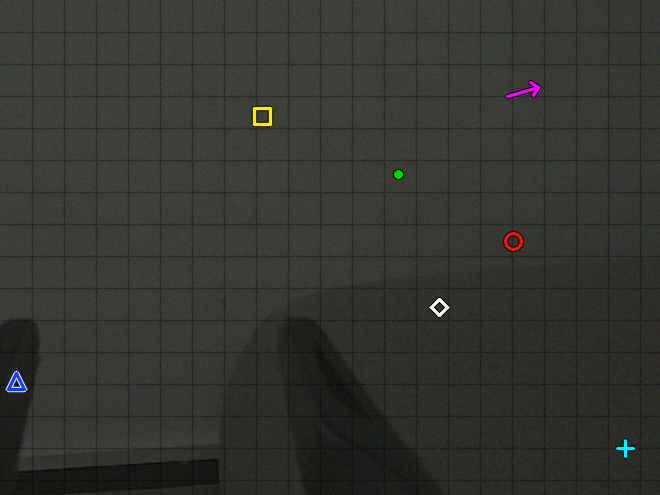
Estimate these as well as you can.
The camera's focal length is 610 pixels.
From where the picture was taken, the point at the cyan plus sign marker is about 31.4 cm away.
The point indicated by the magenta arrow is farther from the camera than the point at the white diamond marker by 18.1 cm.
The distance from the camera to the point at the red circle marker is 68.7 cm.
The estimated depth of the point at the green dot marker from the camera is 63.1 cm.
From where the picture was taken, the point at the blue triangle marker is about 8.4 cm away.
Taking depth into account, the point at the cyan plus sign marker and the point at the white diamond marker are 16.2 cm apart.
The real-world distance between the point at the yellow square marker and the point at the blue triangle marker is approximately 51.7 cm.
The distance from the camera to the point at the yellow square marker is 58.1 cm.
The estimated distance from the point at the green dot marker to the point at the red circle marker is 14.9 cm.
